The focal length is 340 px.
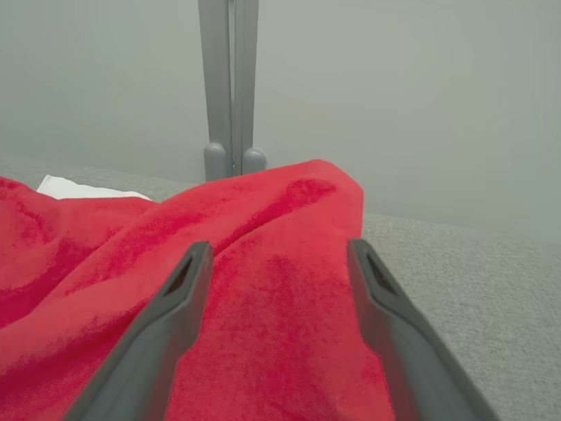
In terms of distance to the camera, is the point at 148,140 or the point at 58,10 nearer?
the point at 58,10

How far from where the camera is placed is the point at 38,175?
1.020 feet

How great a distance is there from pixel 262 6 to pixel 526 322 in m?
0.43

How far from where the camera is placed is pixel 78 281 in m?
0.17

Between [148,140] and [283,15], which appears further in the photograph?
[148,140]

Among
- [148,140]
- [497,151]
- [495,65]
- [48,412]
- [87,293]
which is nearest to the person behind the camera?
[48,412]

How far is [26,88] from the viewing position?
548mm

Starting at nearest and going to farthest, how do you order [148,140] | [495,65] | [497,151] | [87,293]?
[87,293] < [495,65] < [497,151] < [148,140]

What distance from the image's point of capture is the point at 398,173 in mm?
561

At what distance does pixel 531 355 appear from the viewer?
215mm

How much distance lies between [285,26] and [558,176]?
46.3 centimetres

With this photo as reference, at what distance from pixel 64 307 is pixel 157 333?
11.7cm

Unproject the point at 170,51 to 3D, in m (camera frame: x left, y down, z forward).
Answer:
(0.157, -0.227, 0.481)

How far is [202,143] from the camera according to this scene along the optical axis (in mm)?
572

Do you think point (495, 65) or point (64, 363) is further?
point (495, 65)

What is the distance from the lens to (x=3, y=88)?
552 mm

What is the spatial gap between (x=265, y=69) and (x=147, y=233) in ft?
1.18

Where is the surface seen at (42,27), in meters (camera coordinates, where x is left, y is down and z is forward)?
(0.348, -0.269, 0.479)

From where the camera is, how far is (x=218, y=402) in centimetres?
16.1

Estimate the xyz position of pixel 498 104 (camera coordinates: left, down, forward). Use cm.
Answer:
(-29.3, -14.3, 46.8)

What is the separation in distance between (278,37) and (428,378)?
0.47m

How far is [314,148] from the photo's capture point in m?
0.55

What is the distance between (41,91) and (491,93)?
687mm
